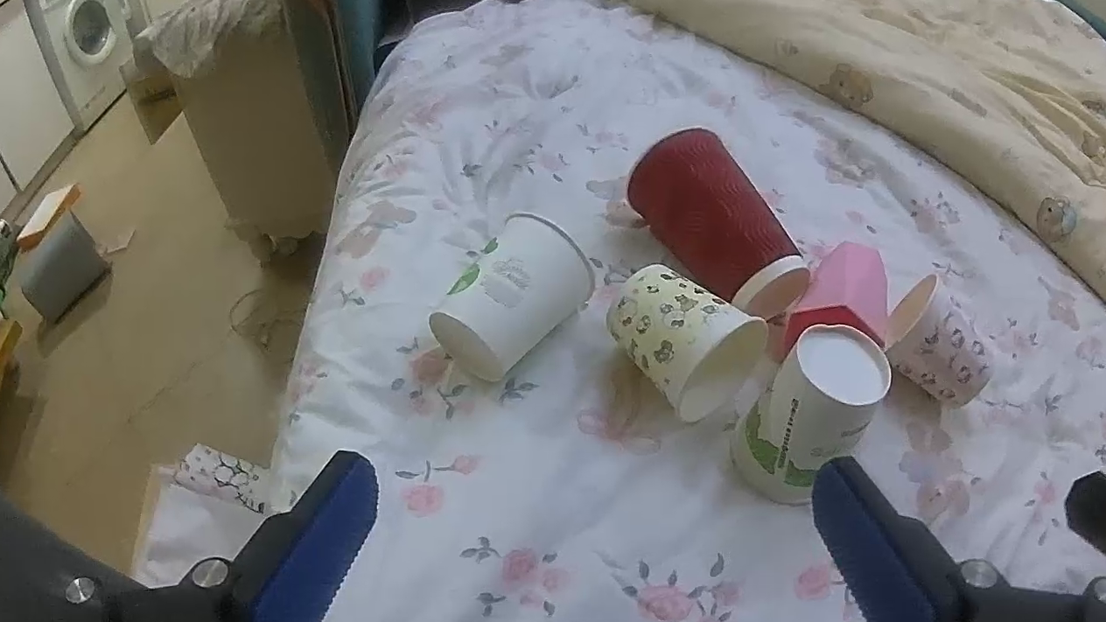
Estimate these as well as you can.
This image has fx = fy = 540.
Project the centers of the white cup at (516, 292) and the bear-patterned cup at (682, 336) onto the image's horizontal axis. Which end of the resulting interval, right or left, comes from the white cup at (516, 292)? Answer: left
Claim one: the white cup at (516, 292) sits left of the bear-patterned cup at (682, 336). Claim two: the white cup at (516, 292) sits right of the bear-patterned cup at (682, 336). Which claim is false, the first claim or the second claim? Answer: the second claim
